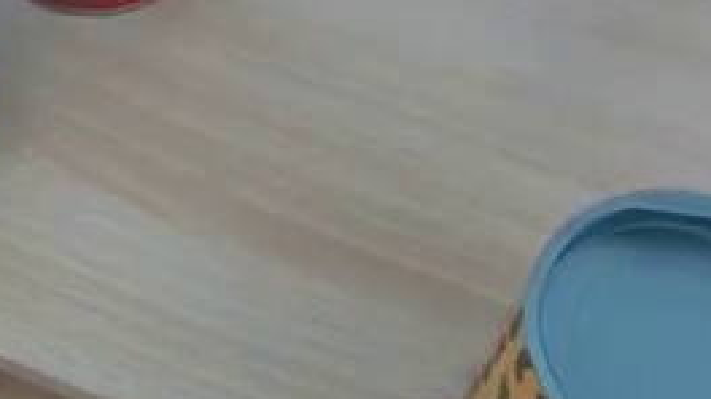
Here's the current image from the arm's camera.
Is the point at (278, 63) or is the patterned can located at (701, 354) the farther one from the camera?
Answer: the point at (278, 63)
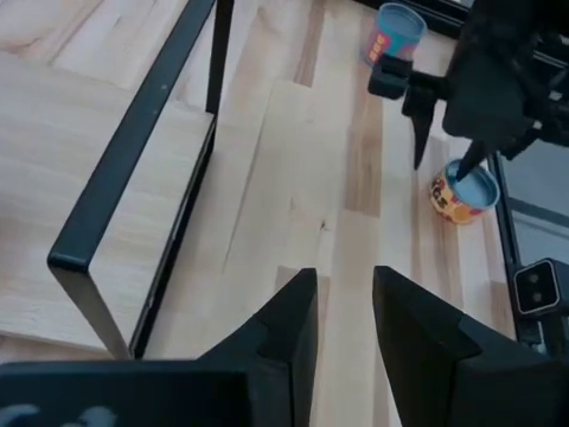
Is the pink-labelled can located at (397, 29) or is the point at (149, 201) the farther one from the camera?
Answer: the pink-labelled can located at (397, 29)
